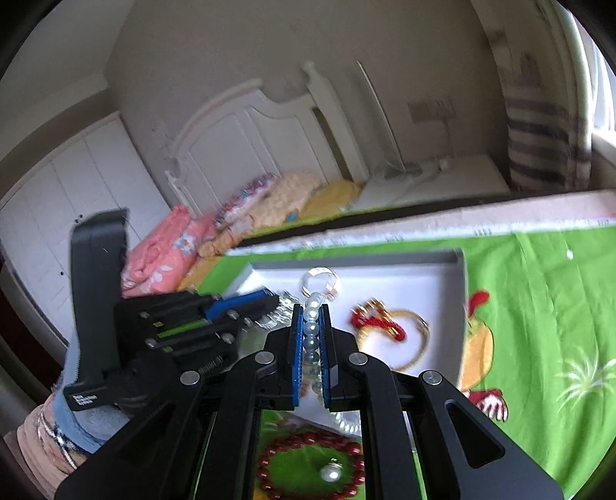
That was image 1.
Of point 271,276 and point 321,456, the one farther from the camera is point 271,276.
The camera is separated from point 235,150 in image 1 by 1207 millimeters.
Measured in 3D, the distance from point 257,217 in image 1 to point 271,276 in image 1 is 608 millimeters.
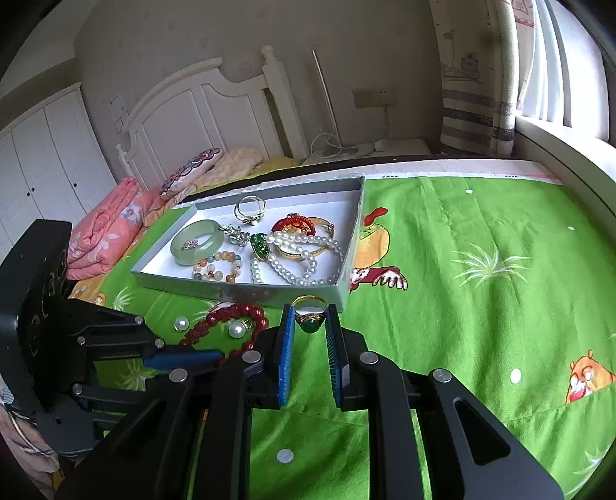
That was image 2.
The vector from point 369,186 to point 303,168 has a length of 173 millimeters.
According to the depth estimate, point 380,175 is 331 millimeters from the camera.
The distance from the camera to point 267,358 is 81 millimeters.
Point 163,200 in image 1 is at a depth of 2027 millimeters.
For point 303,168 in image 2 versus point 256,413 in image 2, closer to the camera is point 256,413 in image 2.
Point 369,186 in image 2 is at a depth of 312 millimeters.
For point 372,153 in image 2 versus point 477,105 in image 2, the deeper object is point 372,153 in image 2.
